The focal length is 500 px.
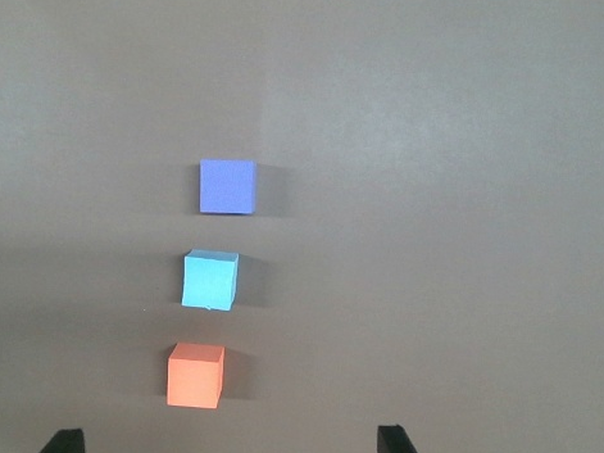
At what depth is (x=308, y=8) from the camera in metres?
0.60

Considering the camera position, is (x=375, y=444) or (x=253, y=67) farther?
(x=375, y=444)

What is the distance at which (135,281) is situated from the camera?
0.63 metres

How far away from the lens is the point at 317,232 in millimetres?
629

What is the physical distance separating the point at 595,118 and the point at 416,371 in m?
0.38

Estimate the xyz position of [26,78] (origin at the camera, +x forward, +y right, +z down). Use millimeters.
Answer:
(601, -343, -184)

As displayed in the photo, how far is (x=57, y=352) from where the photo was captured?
0.64 m

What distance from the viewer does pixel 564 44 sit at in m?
0.61

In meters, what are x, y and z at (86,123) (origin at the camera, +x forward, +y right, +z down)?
(0.608, -0.269, -0.128)

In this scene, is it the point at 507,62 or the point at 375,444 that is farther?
the point at 375,444

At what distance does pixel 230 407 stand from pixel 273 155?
1.107 ft

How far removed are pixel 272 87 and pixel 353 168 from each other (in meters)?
0.14

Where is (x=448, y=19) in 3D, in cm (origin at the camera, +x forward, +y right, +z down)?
(60.7, 17.0, -24.1)

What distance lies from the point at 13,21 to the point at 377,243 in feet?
1.73

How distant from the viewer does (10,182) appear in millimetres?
613

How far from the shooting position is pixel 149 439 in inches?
25.69

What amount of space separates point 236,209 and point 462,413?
40.2 centimetres

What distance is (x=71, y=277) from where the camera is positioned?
627 millimetres

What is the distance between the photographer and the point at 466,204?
0.63m

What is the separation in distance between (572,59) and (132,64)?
1.717ft

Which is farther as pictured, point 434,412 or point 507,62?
point 434,412
